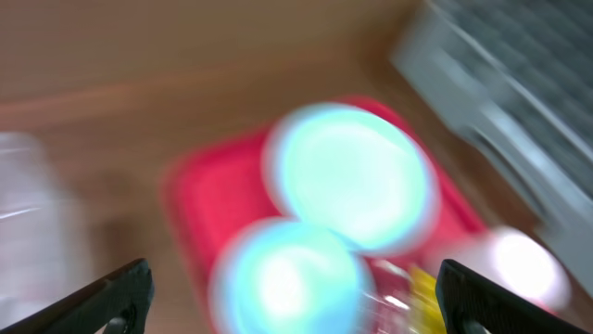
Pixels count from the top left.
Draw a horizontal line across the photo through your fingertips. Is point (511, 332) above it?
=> no
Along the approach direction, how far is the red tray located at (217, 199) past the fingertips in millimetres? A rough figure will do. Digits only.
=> 202
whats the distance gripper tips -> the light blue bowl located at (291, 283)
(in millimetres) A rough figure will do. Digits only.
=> 206
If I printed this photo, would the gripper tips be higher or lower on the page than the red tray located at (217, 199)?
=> lower
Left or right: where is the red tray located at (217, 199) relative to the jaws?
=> left
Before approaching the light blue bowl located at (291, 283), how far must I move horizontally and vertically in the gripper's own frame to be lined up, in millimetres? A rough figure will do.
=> left 5, down 152
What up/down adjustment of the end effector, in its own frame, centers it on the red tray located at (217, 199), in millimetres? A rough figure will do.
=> down 98
